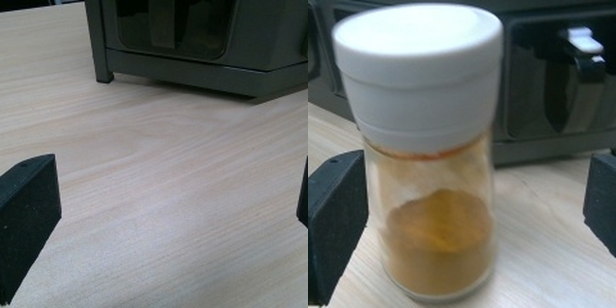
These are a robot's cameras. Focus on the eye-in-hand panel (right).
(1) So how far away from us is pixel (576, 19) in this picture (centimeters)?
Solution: 17.6 centimeters
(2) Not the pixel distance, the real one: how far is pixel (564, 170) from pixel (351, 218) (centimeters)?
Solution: 18.3 centimeters
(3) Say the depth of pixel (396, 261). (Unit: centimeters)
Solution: 14.3 centimeters
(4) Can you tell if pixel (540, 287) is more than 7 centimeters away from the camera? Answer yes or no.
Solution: yes
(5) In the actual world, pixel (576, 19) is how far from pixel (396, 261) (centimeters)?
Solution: 16.0 centimeters
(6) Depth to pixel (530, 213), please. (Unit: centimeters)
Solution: 20.0 centimeters
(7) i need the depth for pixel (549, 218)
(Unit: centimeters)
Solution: 19.7 centimeters
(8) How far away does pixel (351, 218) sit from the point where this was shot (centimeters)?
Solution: 8.2 centimeters
